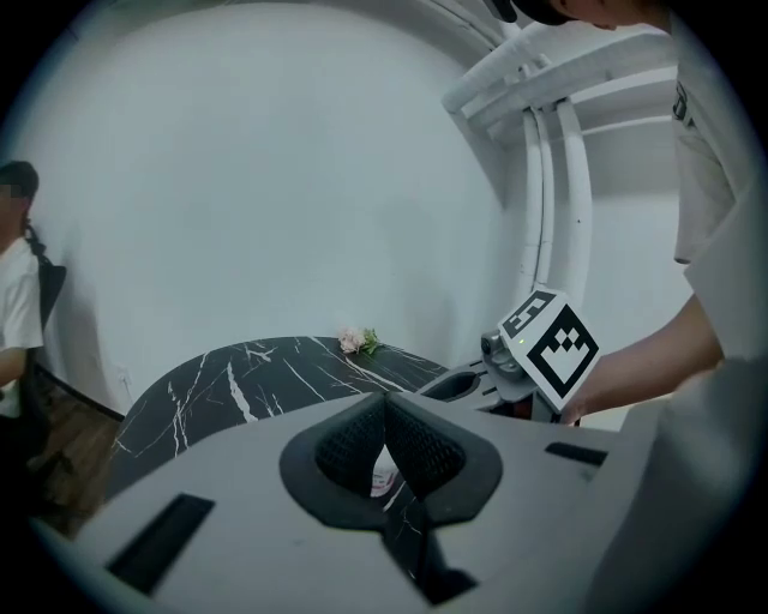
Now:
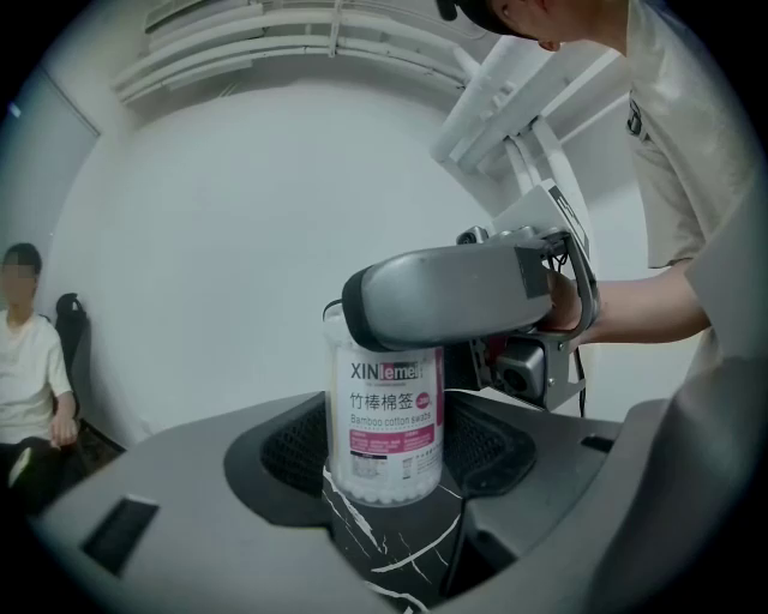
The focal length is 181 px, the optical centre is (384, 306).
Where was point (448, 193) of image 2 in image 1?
[450, 145]
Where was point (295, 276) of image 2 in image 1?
[259, 193]
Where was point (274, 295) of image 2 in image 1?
[232, 213]
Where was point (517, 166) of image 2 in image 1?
[531, 138]
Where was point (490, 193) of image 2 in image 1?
[494, 160]
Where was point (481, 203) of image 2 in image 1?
[483, 166]
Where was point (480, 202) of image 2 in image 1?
[482, 165]
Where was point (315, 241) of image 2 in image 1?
[289, 158]
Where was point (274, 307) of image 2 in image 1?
[229, 226]
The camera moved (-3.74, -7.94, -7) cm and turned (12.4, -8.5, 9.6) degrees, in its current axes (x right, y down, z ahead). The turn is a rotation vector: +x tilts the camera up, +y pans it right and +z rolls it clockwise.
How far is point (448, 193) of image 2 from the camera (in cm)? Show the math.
In image 1: (450, 145)
Lens distortion: too large to triangulate
Depth by eye ≈ 96.1 cm
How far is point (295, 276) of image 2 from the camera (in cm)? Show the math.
In image 1: (259, 193)
Lens distortion: too large to triangulate
Depth by eye ≈ 71.5 cm
